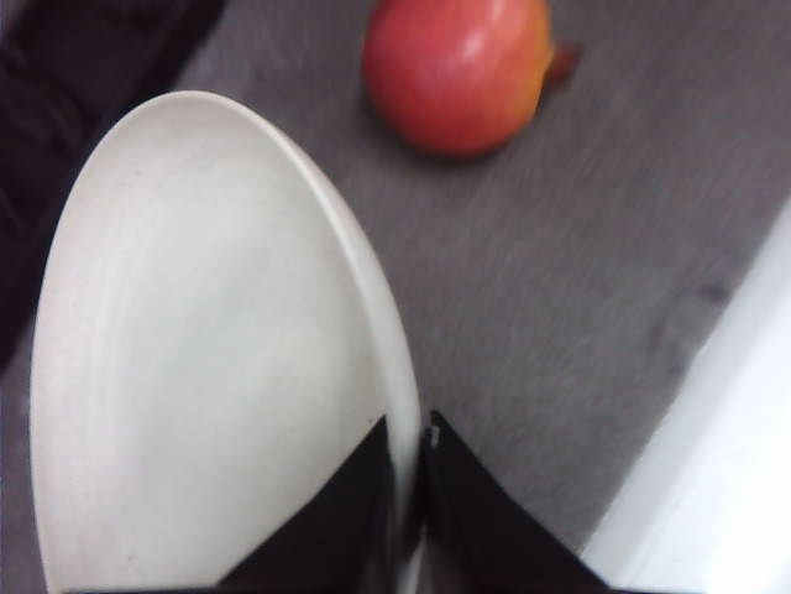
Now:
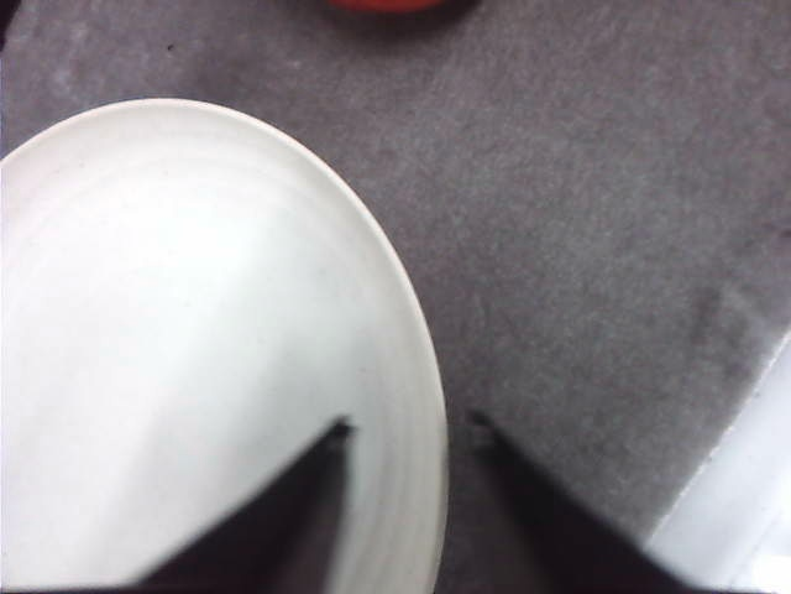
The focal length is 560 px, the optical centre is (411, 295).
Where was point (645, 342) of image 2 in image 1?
[619, 354]
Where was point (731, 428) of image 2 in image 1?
[672, 405]
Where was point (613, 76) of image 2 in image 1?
[593, 191]
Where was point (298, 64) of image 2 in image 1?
[382, 174]
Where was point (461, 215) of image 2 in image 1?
[500, 276]
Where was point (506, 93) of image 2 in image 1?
[525, 199]
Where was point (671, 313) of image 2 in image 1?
[634, 337]
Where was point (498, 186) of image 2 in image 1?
[523, 257]
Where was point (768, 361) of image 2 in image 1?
[691, 364]
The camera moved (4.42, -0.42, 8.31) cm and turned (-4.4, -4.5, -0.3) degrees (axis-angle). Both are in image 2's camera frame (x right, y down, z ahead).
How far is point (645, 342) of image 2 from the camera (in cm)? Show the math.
In image 1: (619, 354)
Lens distortion: small
Corrected for the turn = (619, 354) rotated by (4.4, 4.5, 0.3) degrees = (669, 313)
Disparity in y = 313 - 342 = -29 px
Pixels from centre = 313 - 295 = 18 px
Depth = (focal length × move down - pixels from centre × move ahead) / disparity = (560 × (-0.42) - 18 × 8.31) / (-29) = (-235.2 - 149.58) / (-29) = -384.78 / (-29) = 13.3 cm
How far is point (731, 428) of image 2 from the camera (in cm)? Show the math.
In image 1: (672, 405)
Lens distortion: small
Corrected for the turn = (672, 405) rotated by (4.4, 4.5, 0.3) degrees = (724, 366)
Disparity in y = 366 - 428 = -62 px
Pixels from centre = 366 - 295 = 71 px
Depth = (focal length × move down - pixels from centre × move ahead) / disparity = (560 × (-0.42) - 71 × 8.31) / (-62) = (-235.2 - 590.01) / (-62) = -825.21 / (-62) = 13.3 cm
